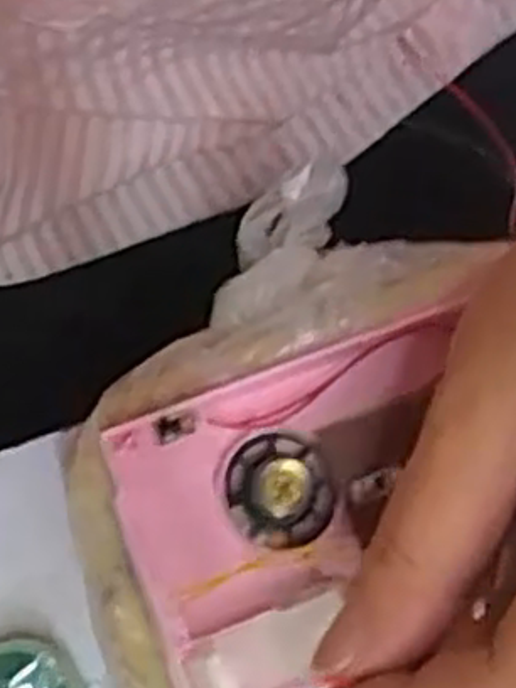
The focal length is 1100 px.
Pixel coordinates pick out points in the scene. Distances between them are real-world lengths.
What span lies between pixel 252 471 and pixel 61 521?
6.4cm

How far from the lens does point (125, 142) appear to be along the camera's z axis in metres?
0.355

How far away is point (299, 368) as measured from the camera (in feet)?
0.951

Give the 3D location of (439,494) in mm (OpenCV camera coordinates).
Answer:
(32, 27, 207)

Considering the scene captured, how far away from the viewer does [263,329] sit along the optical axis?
29.5cm

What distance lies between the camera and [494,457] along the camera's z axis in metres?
0.204

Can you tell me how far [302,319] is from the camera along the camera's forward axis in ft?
0.959

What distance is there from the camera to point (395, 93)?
394 millimetres

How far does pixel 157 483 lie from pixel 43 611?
0.051m

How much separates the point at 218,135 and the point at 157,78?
0.161ft

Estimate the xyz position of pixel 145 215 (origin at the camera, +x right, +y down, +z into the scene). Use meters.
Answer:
(-0.039, -0.045, 0.382)

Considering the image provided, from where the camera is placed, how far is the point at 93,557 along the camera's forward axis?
0.273 meters

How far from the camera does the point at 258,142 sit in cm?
38.7

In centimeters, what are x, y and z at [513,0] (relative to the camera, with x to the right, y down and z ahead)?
(9.5, -12.8, 40.7)

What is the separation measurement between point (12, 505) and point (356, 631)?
135mm

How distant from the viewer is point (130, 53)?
31.5 centimetres

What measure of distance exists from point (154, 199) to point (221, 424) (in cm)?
11.9
